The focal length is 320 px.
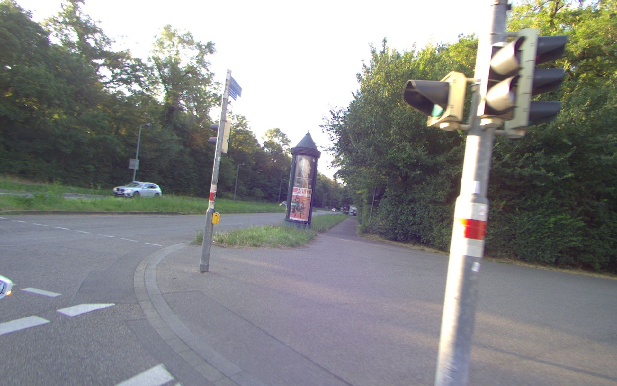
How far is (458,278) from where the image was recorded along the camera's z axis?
852 centimetres

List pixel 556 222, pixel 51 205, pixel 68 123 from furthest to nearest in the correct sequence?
1. pixel 68 123
2. pixel 556 222
3. pixel 51 205

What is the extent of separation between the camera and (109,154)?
32477 mm

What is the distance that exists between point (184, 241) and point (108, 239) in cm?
201

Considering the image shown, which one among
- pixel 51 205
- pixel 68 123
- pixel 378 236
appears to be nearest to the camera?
pixel 51 205

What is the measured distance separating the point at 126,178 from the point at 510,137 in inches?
1635

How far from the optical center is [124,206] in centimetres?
1562

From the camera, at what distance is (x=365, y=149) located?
14.5 metres

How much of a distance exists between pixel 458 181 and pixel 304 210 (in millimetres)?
8091

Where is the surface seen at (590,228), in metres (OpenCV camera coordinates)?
(12.28, 1.12, 13.87)

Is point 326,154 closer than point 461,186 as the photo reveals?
No

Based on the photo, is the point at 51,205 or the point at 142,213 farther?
the point at 142,213

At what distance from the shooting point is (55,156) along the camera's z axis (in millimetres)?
28545

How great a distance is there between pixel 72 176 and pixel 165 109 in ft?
46.4

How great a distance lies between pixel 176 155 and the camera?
46925 millimetres

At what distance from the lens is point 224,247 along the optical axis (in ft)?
30.1

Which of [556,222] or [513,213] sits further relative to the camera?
[513,213]

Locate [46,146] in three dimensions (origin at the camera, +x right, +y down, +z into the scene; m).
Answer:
(-22.20, -4.43, 26.71)

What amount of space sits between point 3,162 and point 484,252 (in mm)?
34066

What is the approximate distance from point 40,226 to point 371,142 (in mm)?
13474

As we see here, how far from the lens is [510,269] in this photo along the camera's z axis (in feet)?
37.7

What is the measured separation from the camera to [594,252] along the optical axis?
13249 millimetres

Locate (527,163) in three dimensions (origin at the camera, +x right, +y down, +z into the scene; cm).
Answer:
(858, -143, 1252)
